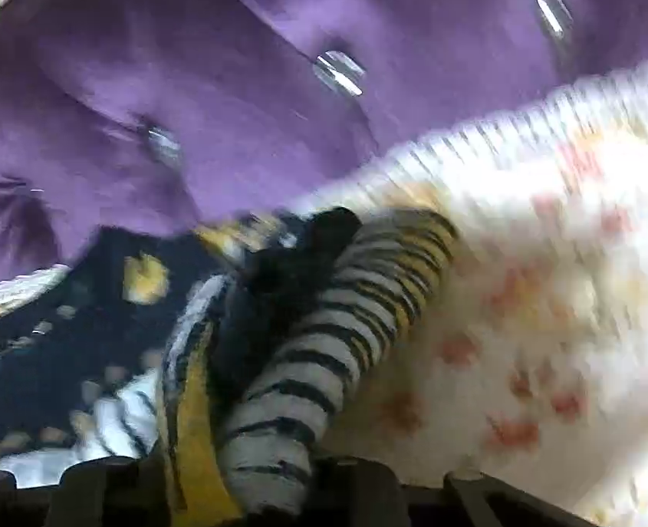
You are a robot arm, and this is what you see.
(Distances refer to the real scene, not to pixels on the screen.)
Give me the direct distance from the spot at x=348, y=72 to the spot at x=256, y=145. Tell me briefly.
That's roughly 57 millimeters.

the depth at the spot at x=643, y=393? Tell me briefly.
Maybe 142 millimeters.

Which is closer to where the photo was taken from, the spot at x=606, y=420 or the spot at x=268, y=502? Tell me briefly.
Looks like the spot at x=268, y=502.

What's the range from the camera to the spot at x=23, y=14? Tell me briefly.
Approximately 251 millimeters.

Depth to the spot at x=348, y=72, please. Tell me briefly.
Its depth is about 253 millimeters.

